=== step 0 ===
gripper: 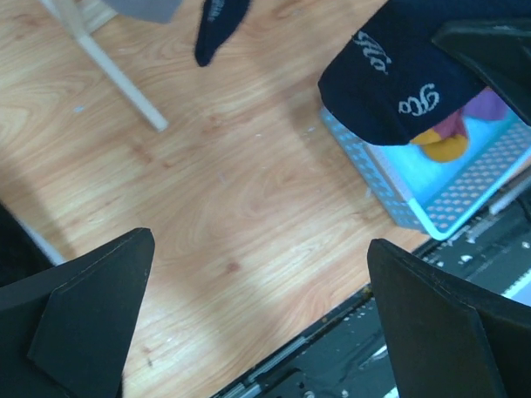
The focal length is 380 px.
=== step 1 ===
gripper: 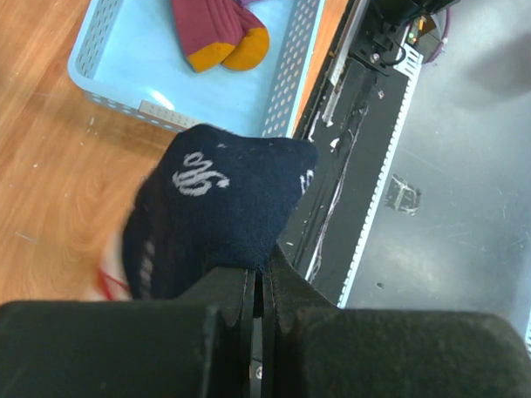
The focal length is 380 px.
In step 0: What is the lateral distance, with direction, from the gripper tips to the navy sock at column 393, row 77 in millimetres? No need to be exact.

right 76 mm

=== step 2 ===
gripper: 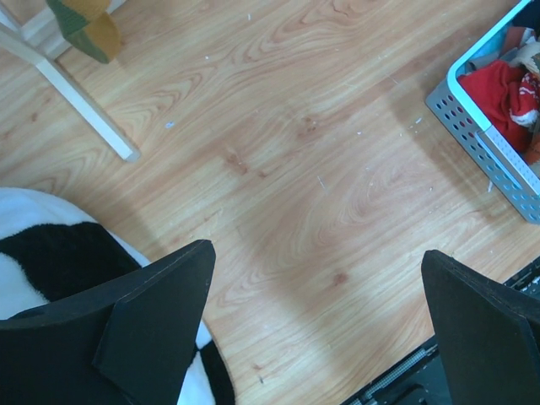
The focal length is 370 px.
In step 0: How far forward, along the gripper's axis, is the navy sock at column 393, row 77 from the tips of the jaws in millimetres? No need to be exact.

roughly 109 mm

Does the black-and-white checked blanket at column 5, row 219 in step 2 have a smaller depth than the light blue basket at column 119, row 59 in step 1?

yep

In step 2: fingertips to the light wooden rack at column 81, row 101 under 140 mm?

nope

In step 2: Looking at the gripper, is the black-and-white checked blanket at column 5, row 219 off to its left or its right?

left

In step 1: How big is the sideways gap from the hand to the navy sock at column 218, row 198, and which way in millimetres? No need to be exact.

left 12 mm

